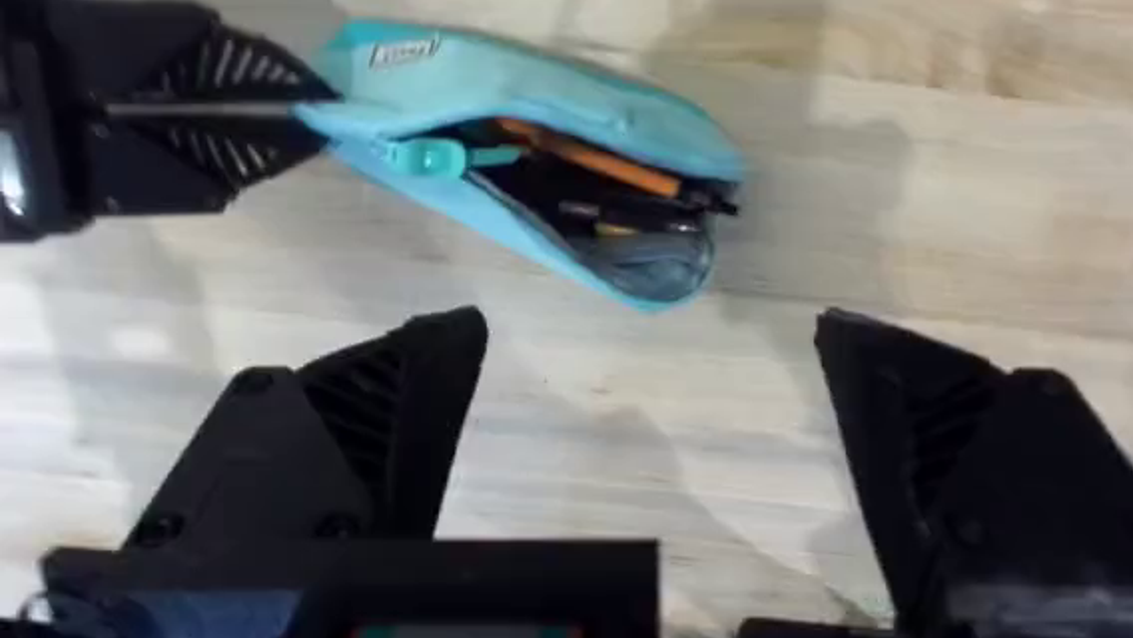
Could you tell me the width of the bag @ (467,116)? 9.5 cm.
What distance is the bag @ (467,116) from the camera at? 31.3 cm.
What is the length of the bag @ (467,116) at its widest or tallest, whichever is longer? 21.6 cm.
